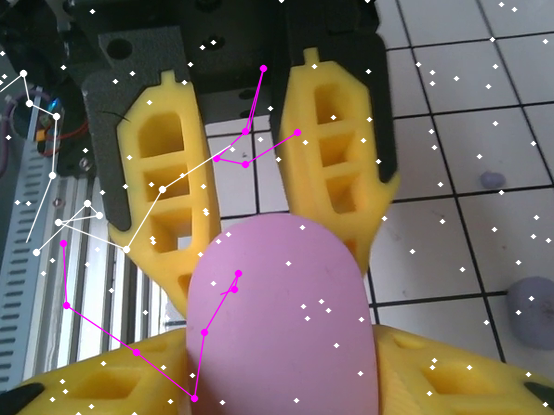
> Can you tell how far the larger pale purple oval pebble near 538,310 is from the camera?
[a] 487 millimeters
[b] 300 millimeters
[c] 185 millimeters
b
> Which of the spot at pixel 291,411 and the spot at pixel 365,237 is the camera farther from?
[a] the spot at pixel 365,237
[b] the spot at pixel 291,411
a
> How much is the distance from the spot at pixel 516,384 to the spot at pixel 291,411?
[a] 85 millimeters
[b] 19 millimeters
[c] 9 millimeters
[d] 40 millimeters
d
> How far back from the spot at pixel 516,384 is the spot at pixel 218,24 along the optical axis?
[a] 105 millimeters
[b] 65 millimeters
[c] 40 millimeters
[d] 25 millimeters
c
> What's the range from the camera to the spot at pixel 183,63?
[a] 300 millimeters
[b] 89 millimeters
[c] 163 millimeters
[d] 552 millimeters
b
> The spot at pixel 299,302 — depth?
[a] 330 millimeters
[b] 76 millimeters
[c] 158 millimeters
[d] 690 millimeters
b
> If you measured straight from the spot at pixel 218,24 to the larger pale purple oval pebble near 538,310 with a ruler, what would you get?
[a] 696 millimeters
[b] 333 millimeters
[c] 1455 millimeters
b
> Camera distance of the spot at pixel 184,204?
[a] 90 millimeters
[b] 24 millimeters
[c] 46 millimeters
a
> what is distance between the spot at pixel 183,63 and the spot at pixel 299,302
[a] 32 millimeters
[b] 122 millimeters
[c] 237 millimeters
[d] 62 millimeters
d
